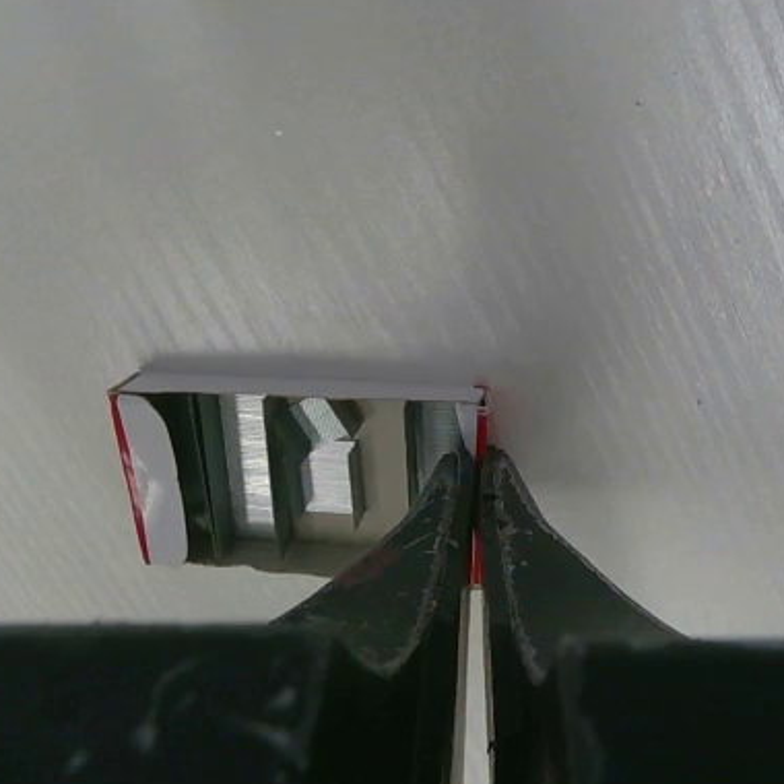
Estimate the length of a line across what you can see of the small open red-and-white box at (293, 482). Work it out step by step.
True size ≈ 3.8 cm
Endpoints: (288, 570), (300, 376)
Size in the image = √((300 − 288)² + (570 − 376)²) = 194 px
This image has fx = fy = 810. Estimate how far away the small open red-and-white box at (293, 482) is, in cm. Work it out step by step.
Depth = focal length × true size / size in the image = 810 × 3.8 / 194 = 15.9 cm
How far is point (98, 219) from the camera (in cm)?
14.1
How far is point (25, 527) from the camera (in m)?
0.170
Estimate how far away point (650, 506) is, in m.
0.149
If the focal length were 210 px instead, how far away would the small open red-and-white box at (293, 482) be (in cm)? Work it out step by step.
Depth = focal length × true size / size in the image = 210 × 3.8 / 194 = 4.1 cm
